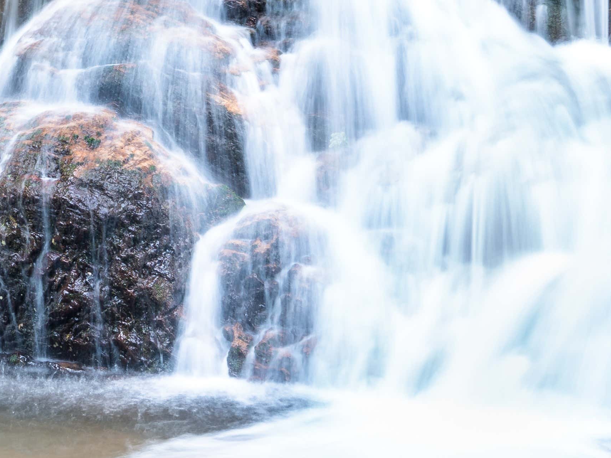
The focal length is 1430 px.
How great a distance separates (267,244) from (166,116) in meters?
1.09

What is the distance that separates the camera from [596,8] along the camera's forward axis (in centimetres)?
813

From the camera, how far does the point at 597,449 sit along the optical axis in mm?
5034

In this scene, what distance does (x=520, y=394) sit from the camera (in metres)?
5.54

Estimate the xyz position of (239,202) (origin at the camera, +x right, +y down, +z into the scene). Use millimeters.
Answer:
(-301, -118, 6437)

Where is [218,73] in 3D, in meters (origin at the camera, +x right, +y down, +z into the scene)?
(-0.43, -0.76, 7.09)

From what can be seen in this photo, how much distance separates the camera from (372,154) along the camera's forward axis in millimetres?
6888

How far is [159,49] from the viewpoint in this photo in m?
7.18

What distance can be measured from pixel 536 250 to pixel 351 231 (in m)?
0.74

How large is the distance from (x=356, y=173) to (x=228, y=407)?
1.66 m

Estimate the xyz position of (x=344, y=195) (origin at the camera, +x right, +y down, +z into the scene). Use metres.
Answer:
(0.15, -0.15, 6.67)

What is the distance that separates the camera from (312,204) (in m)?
6.62

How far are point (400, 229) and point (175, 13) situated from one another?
189cm

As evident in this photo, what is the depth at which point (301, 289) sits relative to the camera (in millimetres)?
6026

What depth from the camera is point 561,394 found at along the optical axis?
548 centimetres

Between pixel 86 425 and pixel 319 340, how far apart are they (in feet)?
3.88

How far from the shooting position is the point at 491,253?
629 centimetres

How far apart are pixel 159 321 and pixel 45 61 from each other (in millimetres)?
2030
